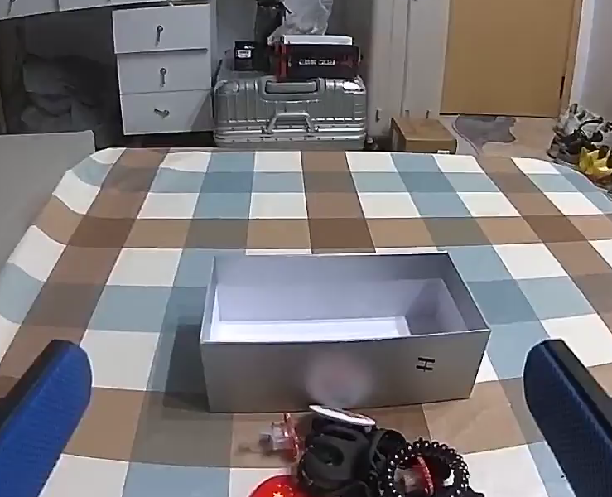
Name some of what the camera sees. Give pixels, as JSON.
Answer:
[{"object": "box", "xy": [344, 333]}]

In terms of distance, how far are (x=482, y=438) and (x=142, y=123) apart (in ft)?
5.59

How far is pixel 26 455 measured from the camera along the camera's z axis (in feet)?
0.25

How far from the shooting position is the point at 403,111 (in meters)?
1.76

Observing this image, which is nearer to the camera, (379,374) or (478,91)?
(379,374)

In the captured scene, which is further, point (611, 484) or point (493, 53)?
point (493, 53)

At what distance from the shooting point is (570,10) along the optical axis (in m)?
2.10

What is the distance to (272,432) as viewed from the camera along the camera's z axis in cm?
29.9

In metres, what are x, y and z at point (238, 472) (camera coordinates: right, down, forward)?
(-0.040, 0.137, 0.289)

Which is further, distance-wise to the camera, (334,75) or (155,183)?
(334,75)

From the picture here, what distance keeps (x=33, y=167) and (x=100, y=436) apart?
0.39 m

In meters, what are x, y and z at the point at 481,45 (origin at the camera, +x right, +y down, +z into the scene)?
(0.837, -0.949, 2.177)

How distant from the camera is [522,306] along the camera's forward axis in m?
0.43

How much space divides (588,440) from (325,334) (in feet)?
1.05

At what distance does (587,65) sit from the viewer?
222.2 centimetres

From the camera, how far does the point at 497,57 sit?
221.4 centimetres

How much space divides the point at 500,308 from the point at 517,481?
0.18m

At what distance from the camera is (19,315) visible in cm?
39.7
